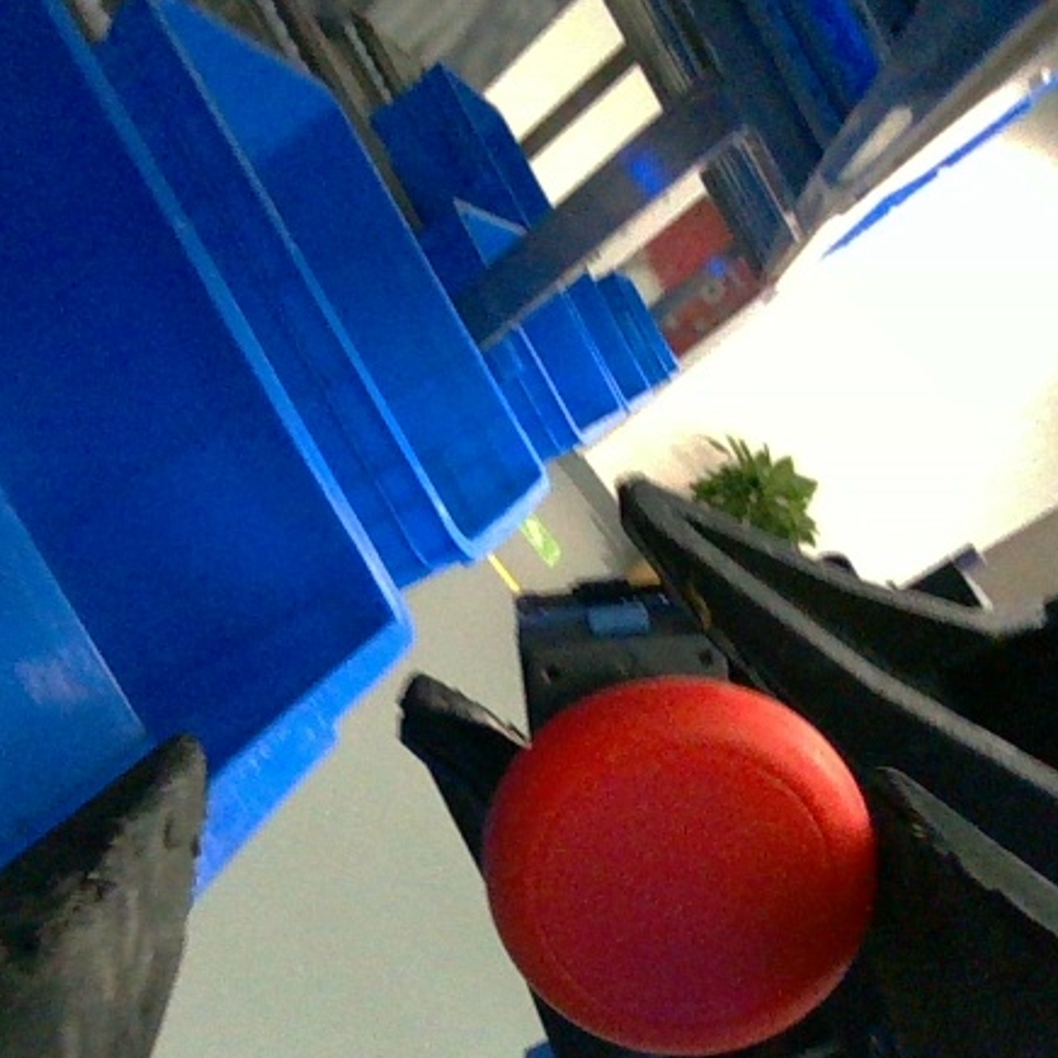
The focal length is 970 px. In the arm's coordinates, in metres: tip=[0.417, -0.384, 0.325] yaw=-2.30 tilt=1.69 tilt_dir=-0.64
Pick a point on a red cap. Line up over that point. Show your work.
Red cap: pixel (680, 865)
Spot straight below the gripper: (521, 766)
Error right in the image ≈ 0.013 m
Error up in the image ≈ -0.012 m
Image right, in the arm's axes = (cos(yaw), sin(yaw)) = (cos(-2.30), sin(-2.30)) = (-0.666, -0.746)
Image up, in the arm's axes = (-sin(yaw), cos(yaw)) = (0.746, -0.666)
Move = error right · image right + error up · image up = 0.013 · (-0.666, -0.746) + (-0.012) · (0.746, -0.666) = (-0.018, -0.002) m
Target = tip + move = (0.417, -0.384) + (-0.018, -0.002) = (0.399, -0.386) m
Distance to move = √((-0.018)² + (-0.002)²) = 0.018 m
Lined up before moving (within 0.02 m)? 0.018 < 0.02, so yes
